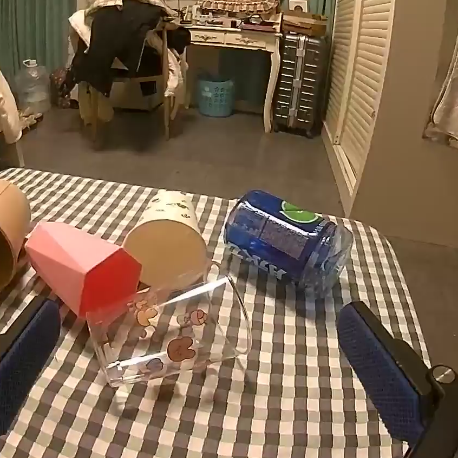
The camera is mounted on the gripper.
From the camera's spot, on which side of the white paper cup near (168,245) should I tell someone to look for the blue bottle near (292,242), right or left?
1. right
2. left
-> 1.
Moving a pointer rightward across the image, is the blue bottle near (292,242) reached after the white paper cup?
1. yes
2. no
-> 1.
